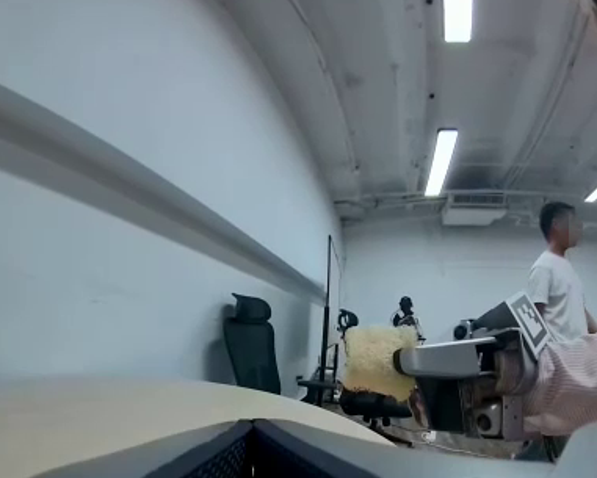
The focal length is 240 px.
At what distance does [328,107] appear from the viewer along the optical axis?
94.74 inches

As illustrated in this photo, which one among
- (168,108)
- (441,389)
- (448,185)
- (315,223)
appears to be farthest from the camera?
(448,185)

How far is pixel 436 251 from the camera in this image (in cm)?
395.6

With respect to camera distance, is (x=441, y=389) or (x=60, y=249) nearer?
(x=441, y=389)

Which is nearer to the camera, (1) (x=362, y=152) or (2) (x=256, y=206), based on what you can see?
(2) (x=256, y=206)

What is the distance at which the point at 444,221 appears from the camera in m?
3.88

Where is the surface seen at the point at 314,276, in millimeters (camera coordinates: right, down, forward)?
(166, 382, 2449)

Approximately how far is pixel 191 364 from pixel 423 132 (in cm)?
339.1

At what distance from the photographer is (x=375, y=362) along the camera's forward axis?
0.638 feet

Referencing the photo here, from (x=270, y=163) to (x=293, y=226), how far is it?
0.55 metres

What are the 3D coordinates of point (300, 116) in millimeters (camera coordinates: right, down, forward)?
(44, -1290, 2502)

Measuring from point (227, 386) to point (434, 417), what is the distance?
2.223ft

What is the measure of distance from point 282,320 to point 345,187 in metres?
2.38

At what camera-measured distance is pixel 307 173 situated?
2607 millimetres

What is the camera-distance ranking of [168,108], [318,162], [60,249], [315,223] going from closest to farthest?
[60,249]
[168,108]
[315,223]
[318,162]

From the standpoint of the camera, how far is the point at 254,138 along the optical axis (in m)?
1.51

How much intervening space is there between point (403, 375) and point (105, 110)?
92.3 centimetres

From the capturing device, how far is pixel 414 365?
7.15 inches

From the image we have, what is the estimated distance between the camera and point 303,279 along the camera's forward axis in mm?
2299

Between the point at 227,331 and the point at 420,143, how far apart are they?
321.9cm

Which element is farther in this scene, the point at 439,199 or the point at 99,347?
the point at 439,199

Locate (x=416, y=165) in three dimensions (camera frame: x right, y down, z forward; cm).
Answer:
(165.0, -107.5, 334.4)

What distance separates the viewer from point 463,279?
12.057 ft
